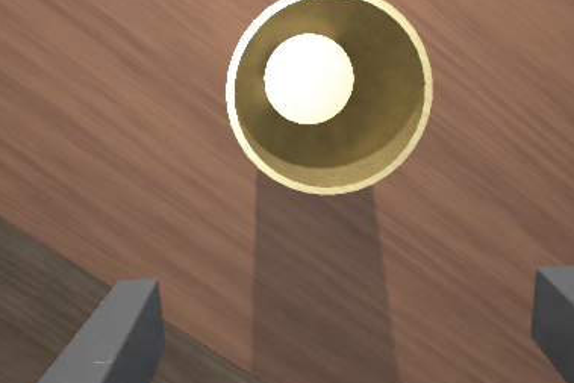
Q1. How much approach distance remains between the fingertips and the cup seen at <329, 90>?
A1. The cup seen at <329, 90>: 20 cm.

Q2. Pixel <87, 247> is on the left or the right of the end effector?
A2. It's left for pixel <87, 247>.

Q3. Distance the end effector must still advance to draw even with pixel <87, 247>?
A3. Pixel <87, 247> is 19 cm ahead.

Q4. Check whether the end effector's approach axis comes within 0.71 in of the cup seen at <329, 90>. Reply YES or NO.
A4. NO

